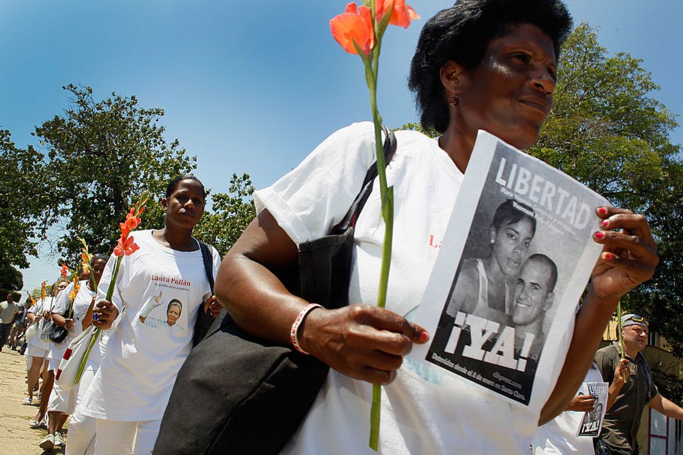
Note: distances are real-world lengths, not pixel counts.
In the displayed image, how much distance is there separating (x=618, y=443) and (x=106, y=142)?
22587 millimetres

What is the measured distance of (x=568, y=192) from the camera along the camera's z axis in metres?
1.22

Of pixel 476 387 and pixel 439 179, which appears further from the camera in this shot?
pixel 439 179

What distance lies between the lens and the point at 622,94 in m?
19.7

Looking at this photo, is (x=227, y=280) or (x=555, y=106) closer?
(x=227, y=280)

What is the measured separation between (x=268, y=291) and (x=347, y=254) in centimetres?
20

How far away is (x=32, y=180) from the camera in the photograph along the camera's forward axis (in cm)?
2392

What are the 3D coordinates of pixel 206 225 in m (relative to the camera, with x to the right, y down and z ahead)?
(-4.31, -0.05, 17.88)

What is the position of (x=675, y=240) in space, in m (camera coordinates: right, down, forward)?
(11.45, 0.43, 19.17)

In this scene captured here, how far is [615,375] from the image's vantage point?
19.6ft

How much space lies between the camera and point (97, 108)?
945 inches

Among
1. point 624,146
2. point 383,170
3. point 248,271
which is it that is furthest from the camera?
point 624,146

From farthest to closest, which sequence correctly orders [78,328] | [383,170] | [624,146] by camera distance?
[624,146] → [78,328] → [383,170]

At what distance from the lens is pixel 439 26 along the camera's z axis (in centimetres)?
188

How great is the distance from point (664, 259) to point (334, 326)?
71.1 ft

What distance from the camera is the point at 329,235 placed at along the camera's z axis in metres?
1.29

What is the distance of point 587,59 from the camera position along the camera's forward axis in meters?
20.2

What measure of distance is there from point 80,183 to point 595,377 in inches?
885

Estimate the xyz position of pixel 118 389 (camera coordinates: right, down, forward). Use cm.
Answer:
(-157, 114, 393)

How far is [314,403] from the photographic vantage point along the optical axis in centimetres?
127

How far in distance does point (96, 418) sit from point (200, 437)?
3.31m

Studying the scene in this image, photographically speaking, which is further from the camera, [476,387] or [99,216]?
[99,216]

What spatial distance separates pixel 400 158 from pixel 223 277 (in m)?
0.53
